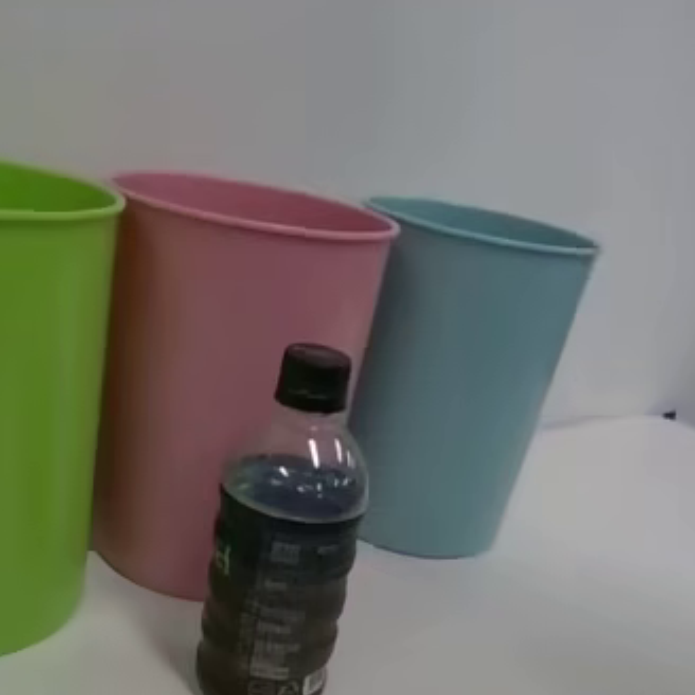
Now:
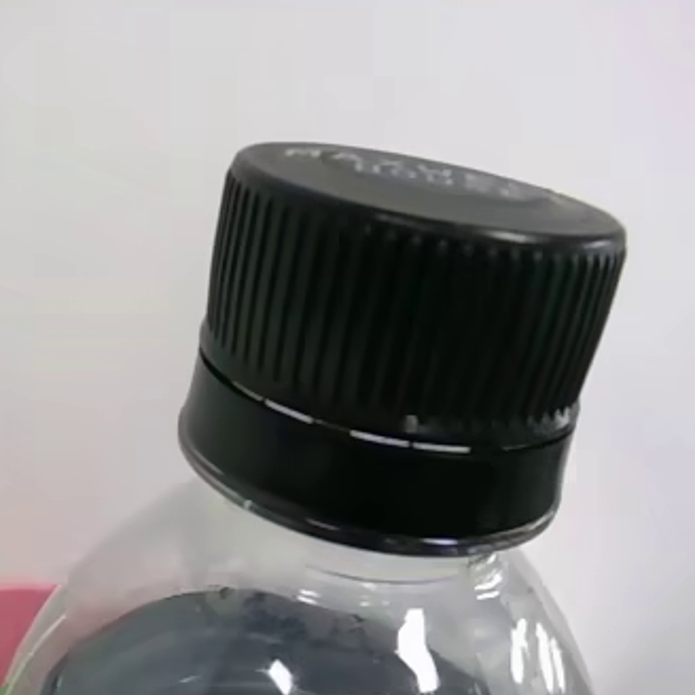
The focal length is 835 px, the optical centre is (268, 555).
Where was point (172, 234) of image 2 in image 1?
out of view
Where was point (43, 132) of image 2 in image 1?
out of view
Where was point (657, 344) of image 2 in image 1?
out of view
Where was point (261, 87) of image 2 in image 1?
out of view
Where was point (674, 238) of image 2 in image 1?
out of view
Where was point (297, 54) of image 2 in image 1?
out of view
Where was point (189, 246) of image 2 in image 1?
out of view
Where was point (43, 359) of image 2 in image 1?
out of view
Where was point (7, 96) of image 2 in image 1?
out of view
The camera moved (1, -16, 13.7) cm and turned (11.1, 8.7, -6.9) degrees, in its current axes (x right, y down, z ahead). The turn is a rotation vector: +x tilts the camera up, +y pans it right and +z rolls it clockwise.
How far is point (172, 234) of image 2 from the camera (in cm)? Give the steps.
Same point in image 1: out of view, so can't triangulate
Estimated depth ≈ 39.6 cm
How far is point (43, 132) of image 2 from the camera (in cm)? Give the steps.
Same point in image 1: out of view, so can't triangulate
Estimated depth ≈ 34.3 cm
